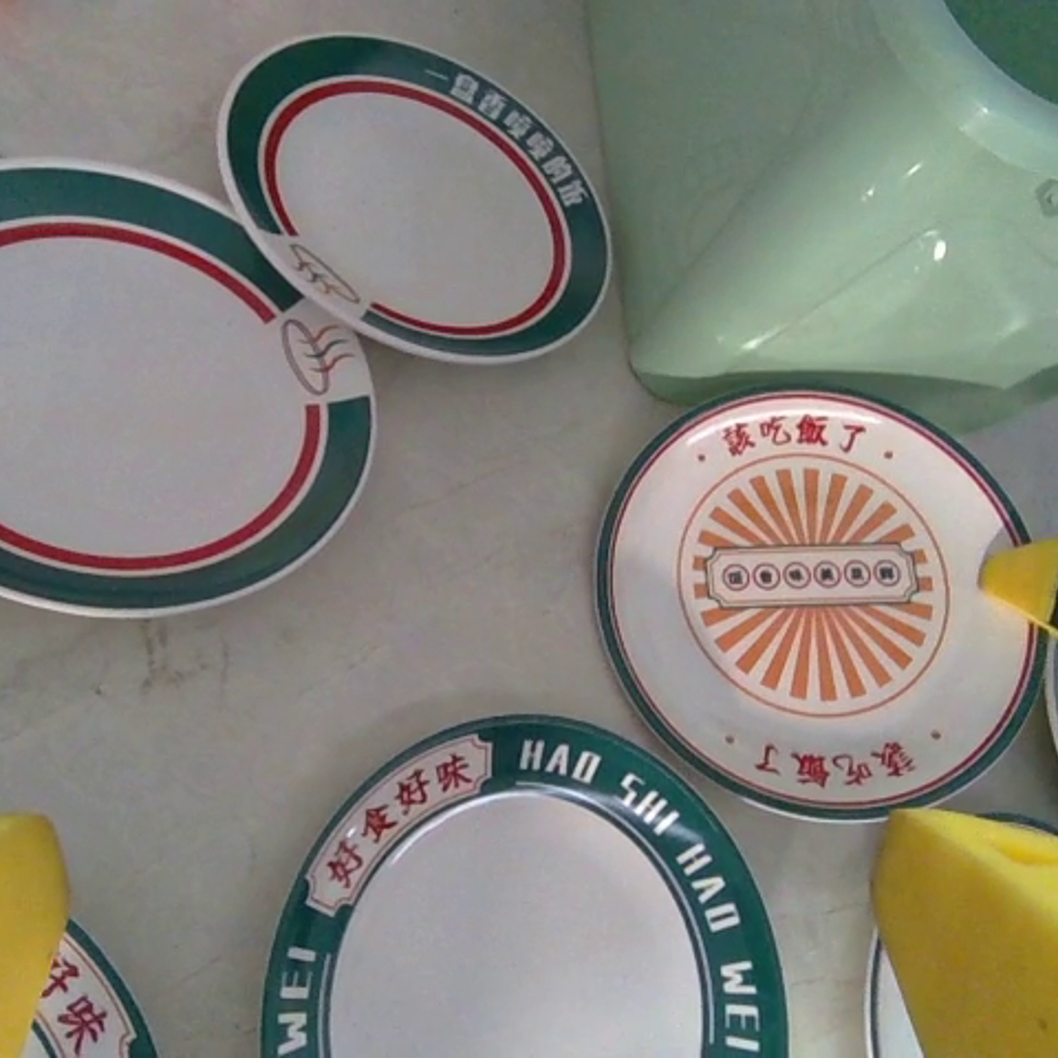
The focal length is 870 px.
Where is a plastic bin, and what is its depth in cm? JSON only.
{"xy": [902, 199], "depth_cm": 26.8}
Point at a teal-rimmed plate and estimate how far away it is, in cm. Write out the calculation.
Location: (413, 197)
Opposite edges: (238, 80), (589, 314)
Apparent size = √((589 - 238)² + (314 - 80)²) = 422 px
Real size ≈ 17.7 cm
Depth = focal length × real size / apparent size = 870 × 17.7 / 422 = 36.5 cm
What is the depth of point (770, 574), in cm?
36.5
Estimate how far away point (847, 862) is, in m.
0.349
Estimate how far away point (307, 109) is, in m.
0.385
